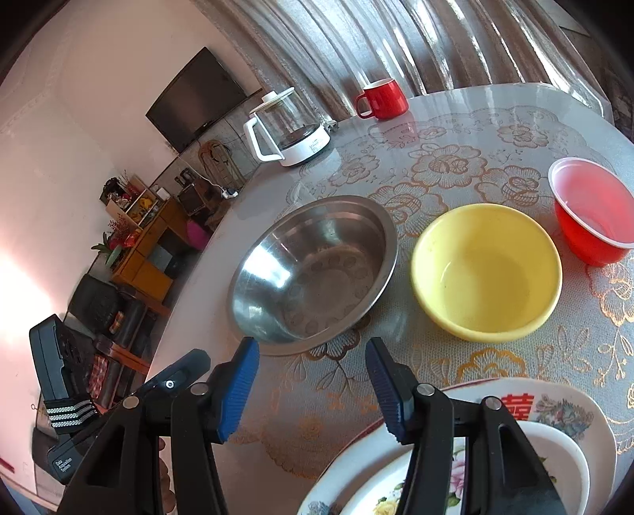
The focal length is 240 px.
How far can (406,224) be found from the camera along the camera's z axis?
248mm

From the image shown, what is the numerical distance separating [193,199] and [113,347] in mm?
1719

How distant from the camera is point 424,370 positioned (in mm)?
154

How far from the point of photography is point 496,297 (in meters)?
0.150

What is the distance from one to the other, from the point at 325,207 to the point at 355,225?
0.039 metres

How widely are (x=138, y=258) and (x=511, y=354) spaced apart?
2.823 metres

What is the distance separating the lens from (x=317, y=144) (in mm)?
475

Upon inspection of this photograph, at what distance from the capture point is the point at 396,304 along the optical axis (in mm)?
201

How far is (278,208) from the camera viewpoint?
427mm

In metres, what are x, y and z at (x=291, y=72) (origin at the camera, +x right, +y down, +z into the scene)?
(-0.137, -1.392, 1.224)

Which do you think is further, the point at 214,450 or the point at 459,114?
the point at 459,114

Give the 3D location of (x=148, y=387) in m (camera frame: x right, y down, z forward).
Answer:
(-0.093, 0.064, 0.106)

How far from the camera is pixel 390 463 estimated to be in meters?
0.096

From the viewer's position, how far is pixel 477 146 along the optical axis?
25.7 centimetres

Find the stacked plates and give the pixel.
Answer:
(555, 412)

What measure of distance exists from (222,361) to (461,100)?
675mm

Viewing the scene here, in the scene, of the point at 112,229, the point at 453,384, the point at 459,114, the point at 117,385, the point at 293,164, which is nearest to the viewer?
the point at 453,384

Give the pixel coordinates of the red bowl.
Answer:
[591, 210]

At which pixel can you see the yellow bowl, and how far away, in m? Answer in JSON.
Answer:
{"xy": [487, 273], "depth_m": 0.163}

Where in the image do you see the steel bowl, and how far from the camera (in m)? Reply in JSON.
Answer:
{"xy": [313, 269], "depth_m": 0.266}

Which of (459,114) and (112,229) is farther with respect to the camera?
(112,229)
